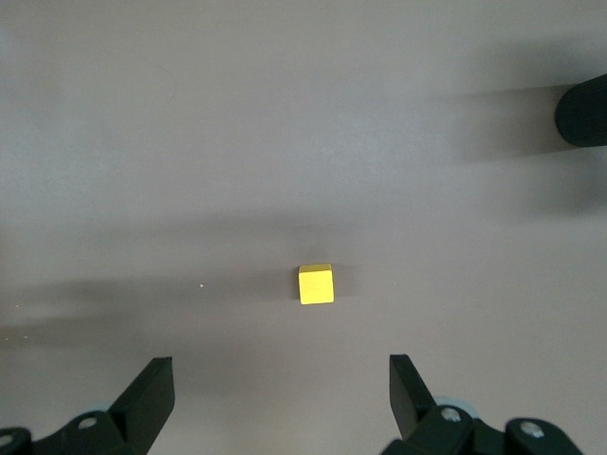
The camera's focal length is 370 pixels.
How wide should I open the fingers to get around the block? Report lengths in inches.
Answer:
2.1
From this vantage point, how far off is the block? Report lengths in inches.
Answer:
21.5
